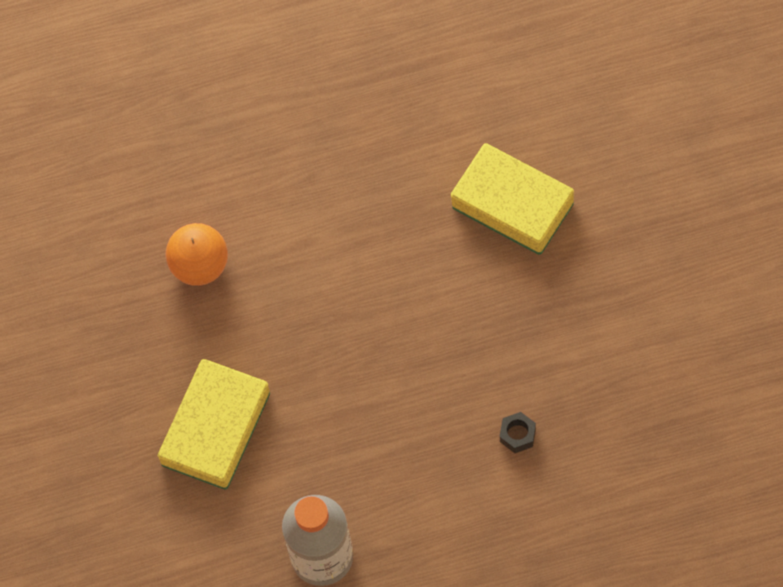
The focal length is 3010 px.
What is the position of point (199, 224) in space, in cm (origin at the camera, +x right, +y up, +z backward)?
(-18.7, 6.7, -292.4)

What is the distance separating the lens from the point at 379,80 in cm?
302.5

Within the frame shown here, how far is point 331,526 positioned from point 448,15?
0.598 m

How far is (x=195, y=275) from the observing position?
290.9 cm

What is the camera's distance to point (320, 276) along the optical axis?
2944 mm

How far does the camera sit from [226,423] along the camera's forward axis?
286.0 centimetres

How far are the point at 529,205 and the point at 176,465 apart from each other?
16.77 inches

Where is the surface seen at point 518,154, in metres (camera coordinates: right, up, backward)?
(0.126, 0.138, -2.984)

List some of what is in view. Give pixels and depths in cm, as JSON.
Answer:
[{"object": "bottle", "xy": [318, 540], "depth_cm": 272.9}]

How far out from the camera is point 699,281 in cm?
291.9

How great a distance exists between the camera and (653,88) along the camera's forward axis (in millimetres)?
3004

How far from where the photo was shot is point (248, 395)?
9.415 feet

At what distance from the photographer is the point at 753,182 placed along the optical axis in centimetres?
295.7

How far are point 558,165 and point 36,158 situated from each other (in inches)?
20.55

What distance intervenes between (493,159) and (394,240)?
126 millimetres

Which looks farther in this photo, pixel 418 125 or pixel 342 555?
pixel 418 125
